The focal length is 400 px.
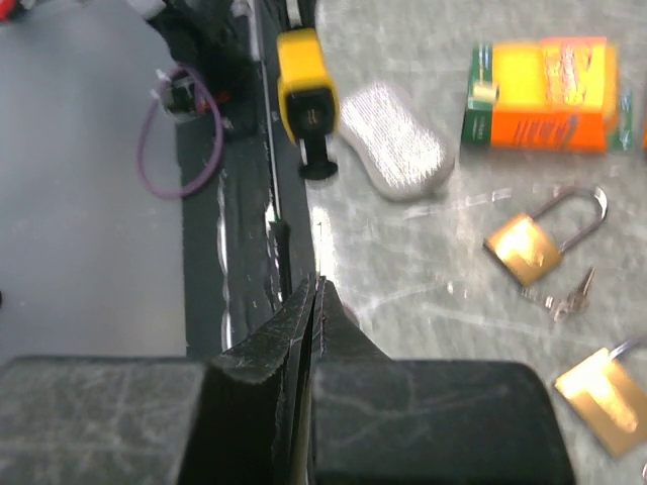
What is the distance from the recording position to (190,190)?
493mm

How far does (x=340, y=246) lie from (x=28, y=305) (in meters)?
0.41

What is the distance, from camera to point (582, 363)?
34.4 centimetres

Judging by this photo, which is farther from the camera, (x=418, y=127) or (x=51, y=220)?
(x=51, y=220)

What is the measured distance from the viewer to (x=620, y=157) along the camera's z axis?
387 mm

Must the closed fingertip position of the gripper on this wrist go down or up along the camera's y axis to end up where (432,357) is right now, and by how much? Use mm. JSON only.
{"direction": "down", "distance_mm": 92}

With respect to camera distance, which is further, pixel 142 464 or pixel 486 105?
pixel 486 105

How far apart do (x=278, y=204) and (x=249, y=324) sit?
0.14 meters

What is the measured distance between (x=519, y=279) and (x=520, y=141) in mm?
143

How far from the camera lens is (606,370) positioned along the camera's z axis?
1.074 feet

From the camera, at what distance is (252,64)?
0.54 metres

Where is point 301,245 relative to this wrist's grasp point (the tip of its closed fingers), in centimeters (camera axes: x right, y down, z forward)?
(-2.7, -1.3, 29.7)

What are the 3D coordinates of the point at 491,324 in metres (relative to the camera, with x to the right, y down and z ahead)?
(0.151, 0.079, 0.372)

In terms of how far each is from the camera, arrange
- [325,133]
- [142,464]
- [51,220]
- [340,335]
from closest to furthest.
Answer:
[142,464], [340,335], [325,133], [51,220]

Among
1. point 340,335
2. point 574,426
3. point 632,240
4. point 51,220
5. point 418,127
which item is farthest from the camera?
point 51,220

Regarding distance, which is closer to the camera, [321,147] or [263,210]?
[321,147]

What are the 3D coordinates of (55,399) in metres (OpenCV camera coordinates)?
(-0.023, 0.013, 0.032)

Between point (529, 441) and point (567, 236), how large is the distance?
408 millimetres

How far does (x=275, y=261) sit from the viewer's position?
44.4cm

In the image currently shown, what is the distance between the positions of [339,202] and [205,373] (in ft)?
1.37

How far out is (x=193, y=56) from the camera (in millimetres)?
448

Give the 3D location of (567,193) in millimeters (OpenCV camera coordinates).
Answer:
(233, -46, 388)

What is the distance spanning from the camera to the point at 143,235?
49.4cm

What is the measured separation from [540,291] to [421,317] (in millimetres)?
113

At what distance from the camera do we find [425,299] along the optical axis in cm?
39.3

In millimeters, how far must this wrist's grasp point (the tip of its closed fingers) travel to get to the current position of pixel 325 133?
97

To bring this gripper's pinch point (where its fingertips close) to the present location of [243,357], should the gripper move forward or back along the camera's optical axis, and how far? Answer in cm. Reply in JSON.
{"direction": "back", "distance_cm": 7.1}
